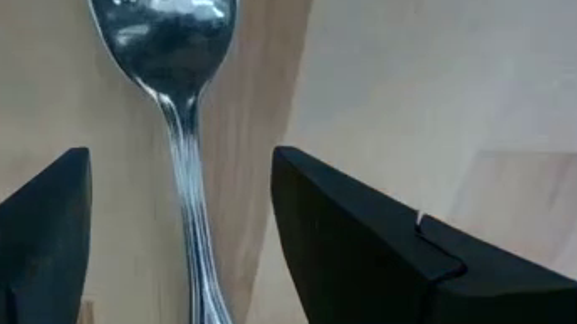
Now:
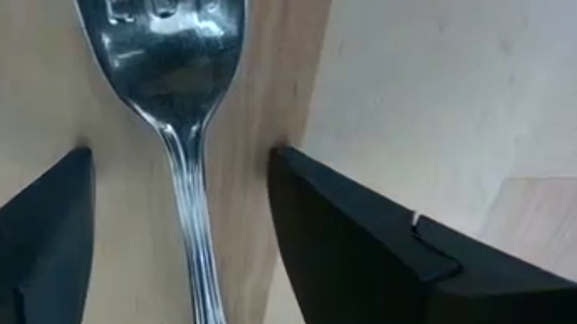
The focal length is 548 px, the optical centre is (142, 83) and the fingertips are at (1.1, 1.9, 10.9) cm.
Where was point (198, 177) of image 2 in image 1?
[194, 147]
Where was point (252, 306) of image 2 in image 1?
[243, 274]
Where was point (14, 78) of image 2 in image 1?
[26, 53]
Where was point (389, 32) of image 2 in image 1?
[368, 15]
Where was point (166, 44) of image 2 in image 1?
[166, 23]
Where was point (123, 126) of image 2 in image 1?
[125, 98]
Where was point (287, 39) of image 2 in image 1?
[275, 21]
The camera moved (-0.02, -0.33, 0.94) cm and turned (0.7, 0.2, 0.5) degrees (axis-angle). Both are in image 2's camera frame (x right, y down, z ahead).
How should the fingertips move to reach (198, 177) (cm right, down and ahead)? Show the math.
Same point in image 1: (194, 147)
Lens distortion: small
With the camera's turn undone = (194, 147) rotated by (-0.7, -0.2, -0.5) degrees = (193, 153)
Shift in y = 153 - 177 = -24 px
Pixels from centre = 153 - 83 = 70 px
Depth = (focal length * move down - pixels from centre * move ahead) / shift = (548 * (-0.33) - 70 * 0.94) / (-24) = (-180.84 - 65.8) / (-24) = -246.64 / (-24) = 10.3 cm
Right of the camera = (x - centre x) * depth / focal length = (198 - 142) * 10.3 / 548 = 1.1 cm
Down from the camera = (y - centre y) * depth / focal length = (177 - 83) * 10.3 / 548 = 1.8 cm
From the fingertips = (right, down, depth) - fingertips = (1.1, 1.8, 10.3) - (1.1, 1.9, 10.9) = (0.0, -0.1, -0.6) cm
If I closed now, would that point be between the fingertips? yes
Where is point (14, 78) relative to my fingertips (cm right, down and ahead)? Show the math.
Same point in image 1: (26, 53)
Lens distortion: small
With the camera's turn undone = (26, 53) rotated by (-0.7, -0.2, -0.5) degrees = (24, 61)
Shift in y = 61 - 78 = -17 px
Pixels from centre = 61 - 83 = -22 px
Depth = (focal length * move down - pixels from centre * move ahead) / shift = (548 * (-0.33) - (-22) * 0.94) / (-17) = (-180.84 - (-20.68)) / (-17) = -160.16 / (-17) = 9.4 cm
Right of the camera = (x - centre x) * depth / focal length = (14 - 142) * 9.4 / 548 = -2.2 cm
Down from the camera = (y - centre y) * depth / focal length = (78 - 83) * 9.4 / 548 = -0.1 cm
From the fingertips = (right, down, depth) - fingertips = (-2.2, -0.1, 9.4) - (1.1, 1.9, 10.9) = (-3.3, -2.0, -1.5) cm
If I closed now, would that point be between the fingertips? no
